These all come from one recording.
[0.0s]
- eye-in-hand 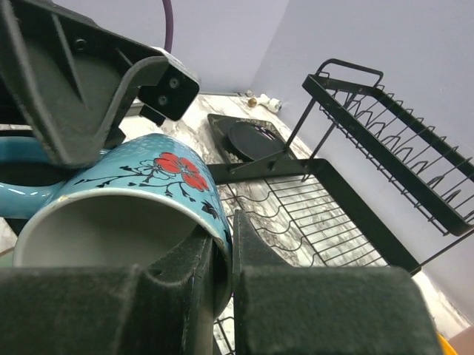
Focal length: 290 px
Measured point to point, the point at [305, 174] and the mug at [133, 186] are 57.7 cm apart.
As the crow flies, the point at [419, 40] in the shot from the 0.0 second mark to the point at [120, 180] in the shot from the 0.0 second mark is 68.1 cm.
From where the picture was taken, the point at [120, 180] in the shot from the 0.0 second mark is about 10.1 cm away.
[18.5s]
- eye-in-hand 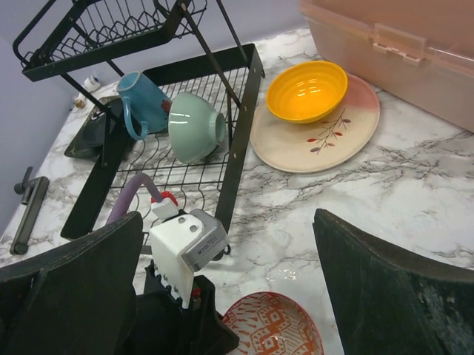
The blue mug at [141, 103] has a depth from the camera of 54.6 cm.
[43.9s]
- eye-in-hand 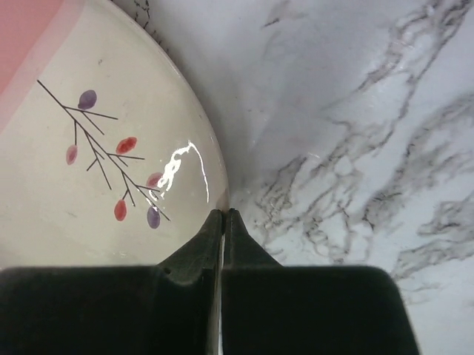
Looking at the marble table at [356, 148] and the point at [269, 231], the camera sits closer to the marble table at [356, 148].
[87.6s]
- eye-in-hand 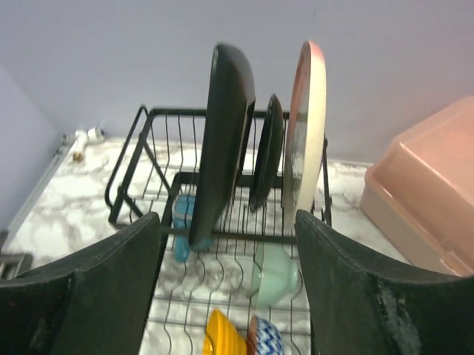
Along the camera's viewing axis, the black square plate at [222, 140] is 24.7 cm out.
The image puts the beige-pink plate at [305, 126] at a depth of 24.6 cm.
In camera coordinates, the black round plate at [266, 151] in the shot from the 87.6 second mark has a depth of 31.2 cm.
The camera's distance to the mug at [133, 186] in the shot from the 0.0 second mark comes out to 9.9 cm.
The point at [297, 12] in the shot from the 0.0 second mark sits 78.3 cm from the camera.
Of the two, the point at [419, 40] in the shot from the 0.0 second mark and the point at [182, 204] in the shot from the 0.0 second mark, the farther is the point at [419, 40] in the shot from the 0.0 second mark.
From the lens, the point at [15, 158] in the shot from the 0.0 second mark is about 14.4 cm away.
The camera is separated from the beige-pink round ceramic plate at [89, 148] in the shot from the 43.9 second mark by 15.8 cm.
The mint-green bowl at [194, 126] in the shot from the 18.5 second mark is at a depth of 44.5 cm.
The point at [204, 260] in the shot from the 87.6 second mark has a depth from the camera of 57.1 cm.
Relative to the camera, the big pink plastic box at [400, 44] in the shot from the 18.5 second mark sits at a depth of 34.7 cm.
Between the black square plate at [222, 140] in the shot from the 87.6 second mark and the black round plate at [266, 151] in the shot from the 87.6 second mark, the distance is 7.9 cm.
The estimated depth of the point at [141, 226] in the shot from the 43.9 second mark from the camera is 17.5 cm.
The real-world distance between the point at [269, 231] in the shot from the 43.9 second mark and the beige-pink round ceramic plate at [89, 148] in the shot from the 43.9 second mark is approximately 11.1 cm.
